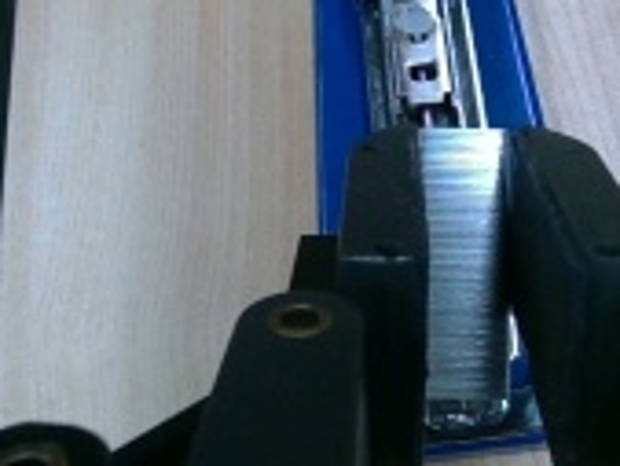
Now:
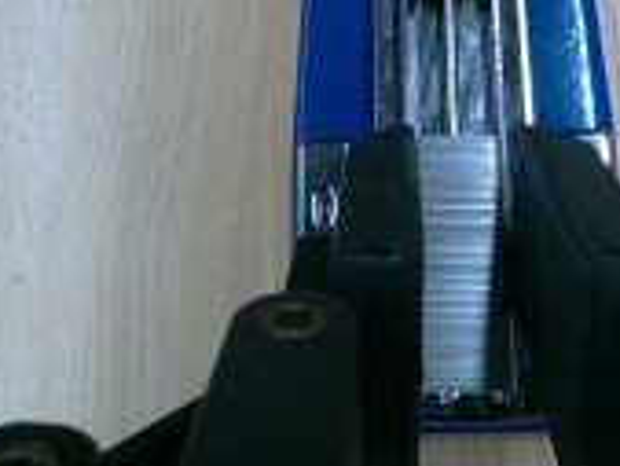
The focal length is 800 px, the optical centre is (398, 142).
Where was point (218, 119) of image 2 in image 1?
[257, 223]
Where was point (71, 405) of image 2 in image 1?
hidden
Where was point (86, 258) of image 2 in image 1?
[161, 343]
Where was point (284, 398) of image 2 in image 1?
on the gripper
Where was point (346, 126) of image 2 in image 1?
hidden
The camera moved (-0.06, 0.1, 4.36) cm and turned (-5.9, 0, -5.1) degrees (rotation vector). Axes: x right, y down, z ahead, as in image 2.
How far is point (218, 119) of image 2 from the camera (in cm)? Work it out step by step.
Same point in image 1: (257, 223)
Lens distortion: small
Corrected for the turn = (257, 223) rotated by (5.9, 0, 5.1) degrees = (255, 128)
Disparity in x = 255 - 218 = 37 px
Pixels from centre = 255 - 398 = -143 px
Depth = (focal length * move right - pixels from centre * move ahead) / disparity = (800 * (-0.06) - (-143) * 4.36) / 37 = (-48 - (-623.48)) / 37 = 575.48 / 37 = 15.6 cm
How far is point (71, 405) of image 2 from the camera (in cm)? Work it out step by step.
Same point in image 1: hidden, so can't triangulate
Estimated depth ≈ 14.5 cm
